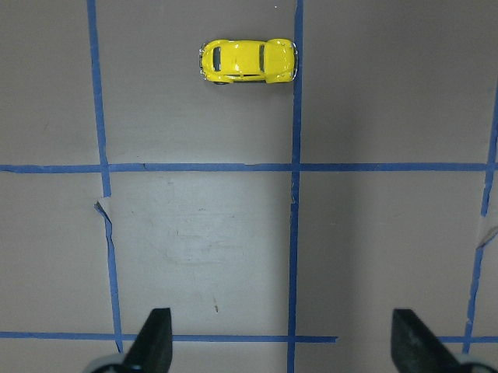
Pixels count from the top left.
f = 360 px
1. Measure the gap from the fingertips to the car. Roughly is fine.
Measured from the fingertips, the car is 12 inches away.
